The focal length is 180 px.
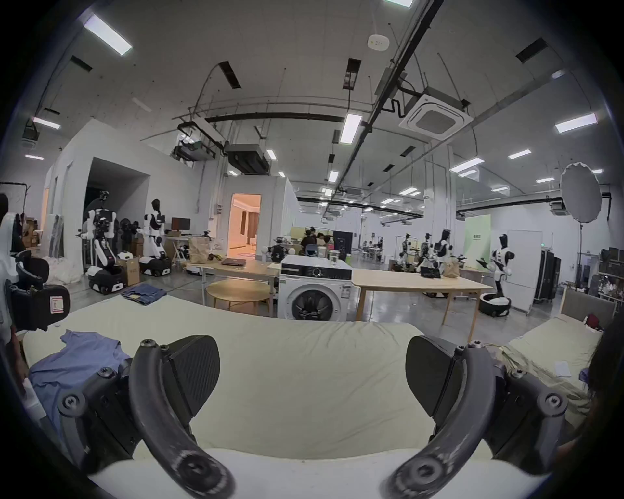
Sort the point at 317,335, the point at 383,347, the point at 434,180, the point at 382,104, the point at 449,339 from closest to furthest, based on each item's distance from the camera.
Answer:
the point at 383,347
the point at 317,335
the point at 449,339
the point at 382,104
the point at 434,180

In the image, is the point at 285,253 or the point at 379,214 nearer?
the point at 285,253

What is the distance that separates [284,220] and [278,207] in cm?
60.3

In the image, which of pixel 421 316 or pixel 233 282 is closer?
pixel 233 282

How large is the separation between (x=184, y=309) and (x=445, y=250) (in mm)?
4523

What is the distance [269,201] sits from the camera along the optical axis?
6.249m

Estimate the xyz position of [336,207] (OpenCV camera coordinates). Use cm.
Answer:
(110.0, -192.3, 821.4)

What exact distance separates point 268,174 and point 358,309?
623.0cm

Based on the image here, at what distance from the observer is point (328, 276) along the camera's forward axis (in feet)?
4.751

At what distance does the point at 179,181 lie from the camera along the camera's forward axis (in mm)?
4530

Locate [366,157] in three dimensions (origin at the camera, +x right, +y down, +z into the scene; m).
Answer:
(2.545, -4.293, 7.679)

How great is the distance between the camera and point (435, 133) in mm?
2508

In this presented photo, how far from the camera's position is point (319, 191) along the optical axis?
8.587m

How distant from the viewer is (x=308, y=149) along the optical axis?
742.0 centimetres

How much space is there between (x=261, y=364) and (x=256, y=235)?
614.1cm

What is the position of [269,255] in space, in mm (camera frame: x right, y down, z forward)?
(-686, 93, 2914)

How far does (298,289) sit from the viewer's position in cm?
145.7

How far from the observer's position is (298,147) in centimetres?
731.4

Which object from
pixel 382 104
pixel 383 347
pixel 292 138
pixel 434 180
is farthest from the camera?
pixel 292 138

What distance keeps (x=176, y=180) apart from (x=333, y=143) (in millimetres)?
6056

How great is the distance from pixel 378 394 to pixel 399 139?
766.2 cm

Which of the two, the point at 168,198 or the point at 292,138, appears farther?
the point at 292,138

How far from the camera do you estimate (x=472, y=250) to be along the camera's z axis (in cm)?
362.2
